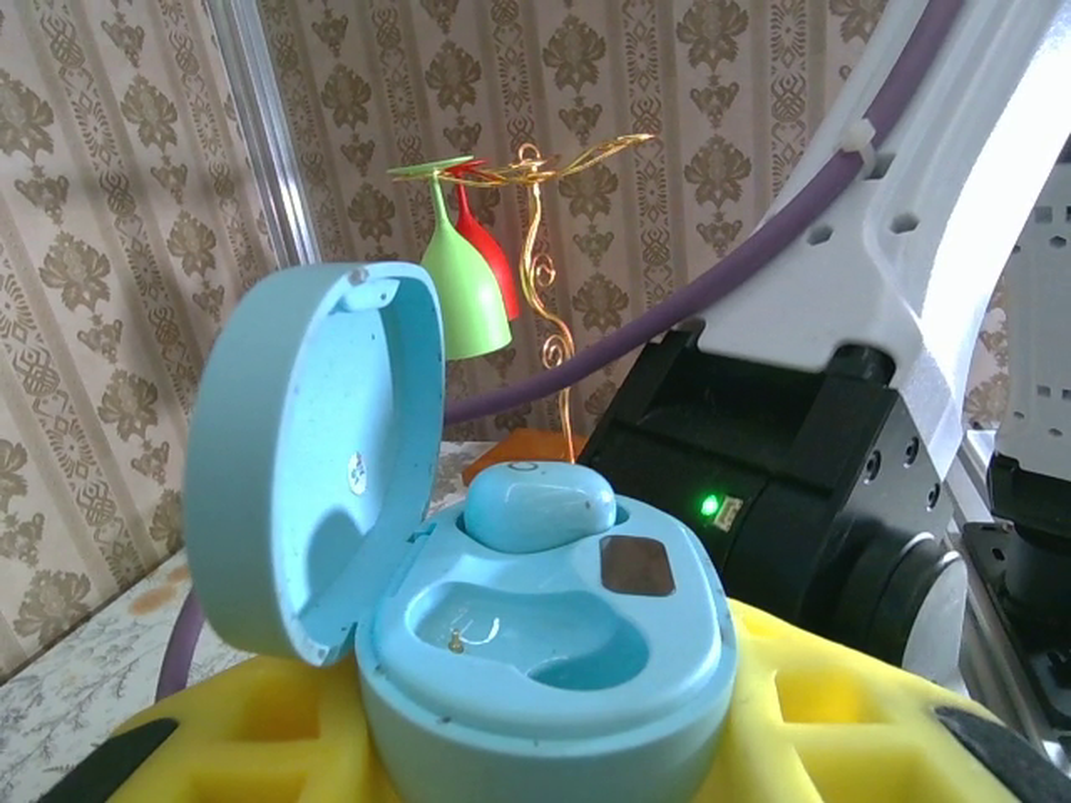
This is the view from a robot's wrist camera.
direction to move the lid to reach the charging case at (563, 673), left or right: right
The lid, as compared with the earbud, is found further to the left in the image.
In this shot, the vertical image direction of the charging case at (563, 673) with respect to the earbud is down.
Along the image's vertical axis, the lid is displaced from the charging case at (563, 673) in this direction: up.
